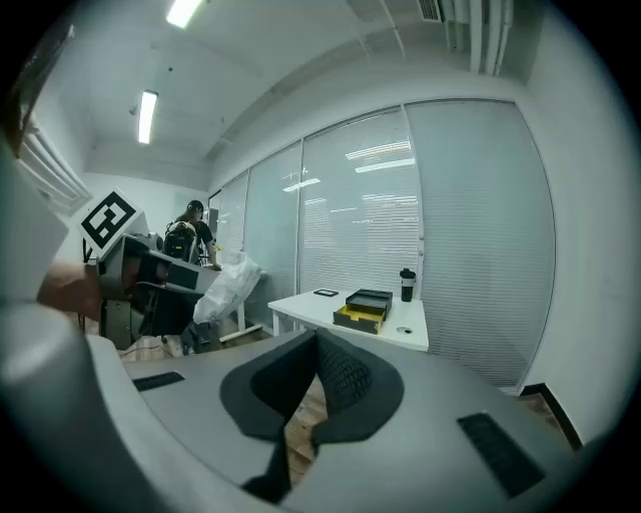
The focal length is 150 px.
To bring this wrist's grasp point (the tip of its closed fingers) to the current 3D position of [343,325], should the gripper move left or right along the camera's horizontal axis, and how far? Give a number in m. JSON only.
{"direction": "right", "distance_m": 0.097}

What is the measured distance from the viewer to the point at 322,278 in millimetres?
1336

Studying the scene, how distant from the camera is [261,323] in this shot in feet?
6.040

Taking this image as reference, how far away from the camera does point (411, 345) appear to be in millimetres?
421

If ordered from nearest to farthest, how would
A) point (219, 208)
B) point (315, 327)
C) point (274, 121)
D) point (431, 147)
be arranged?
1. point (315, 327)
2. point (431, 147)
3. point (274, 121)
4. point (219, 208)

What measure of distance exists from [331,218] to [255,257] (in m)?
1.172

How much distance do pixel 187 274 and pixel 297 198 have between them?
1.498 metres

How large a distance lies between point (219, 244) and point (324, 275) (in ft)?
7.829

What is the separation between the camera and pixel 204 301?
0.398ft

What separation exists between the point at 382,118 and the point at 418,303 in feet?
4.957

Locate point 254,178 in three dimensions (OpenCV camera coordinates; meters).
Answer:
(-0.972, -1.103, 1.993)

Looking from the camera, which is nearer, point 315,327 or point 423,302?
point 315,327

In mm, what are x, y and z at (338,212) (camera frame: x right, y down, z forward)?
(144, -347, 1254)

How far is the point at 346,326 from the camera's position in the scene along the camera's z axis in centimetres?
57.1

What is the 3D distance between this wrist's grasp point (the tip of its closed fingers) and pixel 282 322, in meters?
0.844

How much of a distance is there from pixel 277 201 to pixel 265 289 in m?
1.062

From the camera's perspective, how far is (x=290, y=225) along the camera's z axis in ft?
5.096

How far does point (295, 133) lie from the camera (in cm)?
158.1

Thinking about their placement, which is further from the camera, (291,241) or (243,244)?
(243,244)

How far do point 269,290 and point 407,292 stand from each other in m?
1.460

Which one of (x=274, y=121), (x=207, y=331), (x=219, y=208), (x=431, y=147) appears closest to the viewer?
(x=431, y=147)

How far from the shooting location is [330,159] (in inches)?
51.24

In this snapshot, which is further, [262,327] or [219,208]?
[219,208]

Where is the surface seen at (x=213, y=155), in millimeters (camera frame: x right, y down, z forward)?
(-2787, -2550, 3042)

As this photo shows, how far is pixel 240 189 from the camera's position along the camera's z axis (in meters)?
2.215

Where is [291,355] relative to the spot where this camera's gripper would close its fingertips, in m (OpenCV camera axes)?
(-0.010, 0.005, -0.031)

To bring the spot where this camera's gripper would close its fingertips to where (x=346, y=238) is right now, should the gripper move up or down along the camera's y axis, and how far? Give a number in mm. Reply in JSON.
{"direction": "up", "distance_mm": 173}
